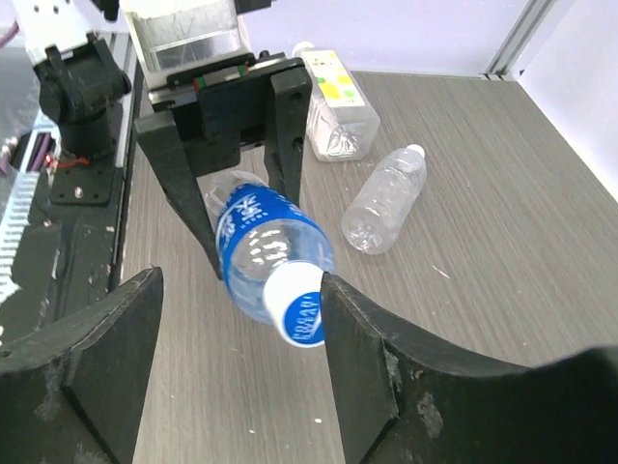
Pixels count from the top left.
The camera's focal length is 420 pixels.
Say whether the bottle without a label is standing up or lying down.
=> It is lying down on its side.
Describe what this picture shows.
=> A black robotic gripper is around a clear bottle with a blue label above a grey wood-grain surface, with two other clear bottles lying nearby and another gripper's dark fingers in the foreground.
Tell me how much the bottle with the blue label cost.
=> The photo can't tell me its price.
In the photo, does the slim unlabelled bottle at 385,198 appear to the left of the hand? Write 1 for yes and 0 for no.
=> 0
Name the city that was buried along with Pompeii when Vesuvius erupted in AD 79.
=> Herculaneum
